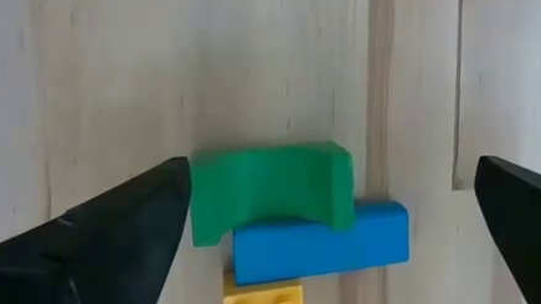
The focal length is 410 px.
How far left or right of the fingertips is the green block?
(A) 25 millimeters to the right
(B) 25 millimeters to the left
(B) 25 millimeters to the left
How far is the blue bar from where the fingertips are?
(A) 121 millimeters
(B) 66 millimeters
(B) 66 millimeters
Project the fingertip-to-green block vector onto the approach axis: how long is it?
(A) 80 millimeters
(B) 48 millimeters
(B) 48 millimeters
